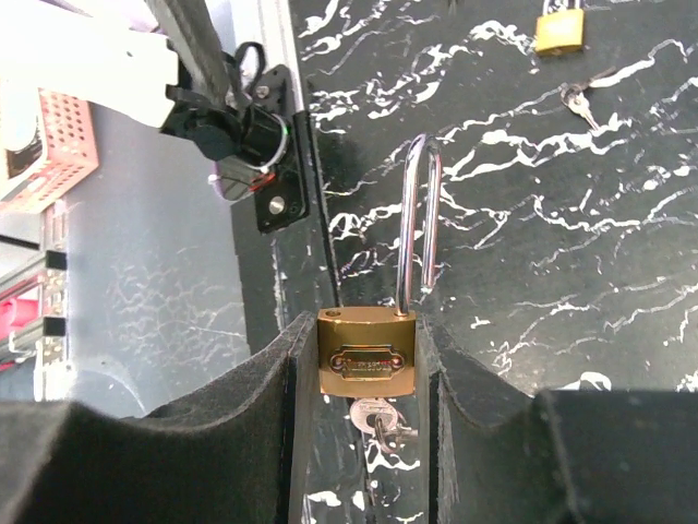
Q1. What's the straight distance from the surface at 669,35 over to the surface at 25,35?
A1. Looks like 47.5 centimeters.

Q2. I'm wondering how far the surface at 63,300 is from the surface at 265,185.
A2. Just about 44.9 centimeters.

Q3. Estimate how far from the lens the surface at 614,75 is.
A3. About 35.1 centimeters from the camera.

Q4. Need depth of the surface at 299,365 from the camera.
A4. Roughly 11.3 centimeters from the viewpoint.

